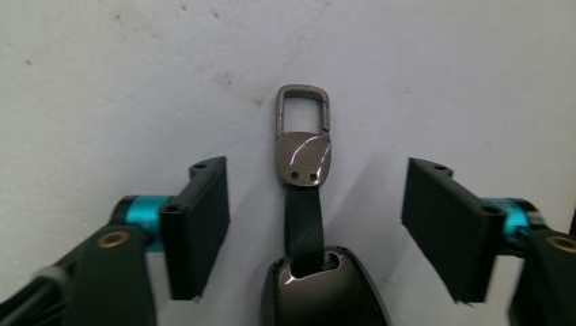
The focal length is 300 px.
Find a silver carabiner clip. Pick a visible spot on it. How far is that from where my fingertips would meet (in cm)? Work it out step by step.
Where the fingertips would meet: pixel (313, 182), depth: about 11.4 cm
Silver carabiner clip: pixel (303, 147), depth: about 11.1 cm
Ahead = object depth - fingertip depth = 11.1 - 11.4 = -0.3 cm
Right of the fingertips: about -0.4 cm
Down from the fingertips: about -1.3 cm
Straight-line distance = sqrt(ahead^2 + right^2 + down^2) = sqrt((-0.3)^2 + (-0.4)^2 + (-1.3)^2) = 1.4 cm
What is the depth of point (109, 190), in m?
0.106
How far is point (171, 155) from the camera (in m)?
0.112
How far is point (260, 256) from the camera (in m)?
0.107
